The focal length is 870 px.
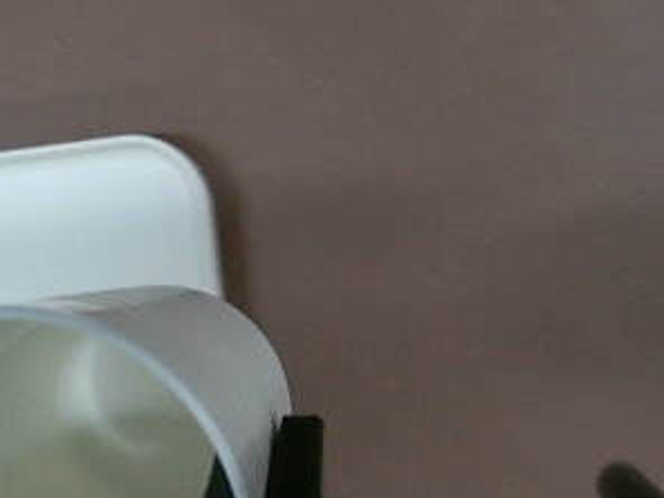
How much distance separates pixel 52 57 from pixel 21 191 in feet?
0.198

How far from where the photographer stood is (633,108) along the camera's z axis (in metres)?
0.328

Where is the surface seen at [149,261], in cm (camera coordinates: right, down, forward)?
(-7.7, 0.4, 36.8)

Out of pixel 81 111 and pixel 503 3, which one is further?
pixel 81 111

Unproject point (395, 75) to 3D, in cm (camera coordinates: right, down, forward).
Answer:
(2.6, -7.0, 34.4)

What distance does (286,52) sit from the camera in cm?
35.1

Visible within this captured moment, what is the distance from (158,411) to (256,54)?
0.184 metres

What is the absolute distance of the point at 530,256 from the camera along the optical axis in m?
0.342

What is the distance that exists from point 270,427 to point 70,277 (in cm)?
23.8

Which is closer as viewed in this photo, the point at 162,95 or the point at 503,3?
the point at 503,3

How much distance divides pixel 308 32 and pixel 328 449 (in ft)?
0.560

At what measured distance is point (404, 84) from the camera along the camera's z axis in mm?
343

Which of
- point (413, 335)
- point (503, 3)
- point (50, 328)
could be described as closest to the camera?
point (50, 328)

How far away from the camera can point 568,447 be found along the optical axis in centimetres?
34.7

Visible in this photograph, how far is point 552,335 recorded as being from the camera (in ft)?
1.127

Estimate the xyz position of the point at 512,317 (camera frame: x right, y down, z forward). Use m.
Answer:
(0.071, 0.026, 0.346)

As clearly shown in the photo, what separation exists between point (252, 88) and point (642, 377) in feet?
0.627

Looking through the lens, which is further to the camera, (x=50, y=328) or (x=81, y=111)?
(x=81, y=111)

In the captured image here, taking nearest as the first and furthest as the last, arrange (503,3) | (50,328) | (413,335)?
1. (50,328)
2. (503,3)
3. (413,335)

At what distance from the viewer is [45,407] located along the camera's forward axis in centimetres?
19.4

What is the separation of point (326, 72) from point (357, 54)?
15 mm

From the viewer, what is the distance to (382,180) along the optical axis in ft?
1.147

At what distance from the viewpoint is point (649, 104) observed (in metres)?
0.327
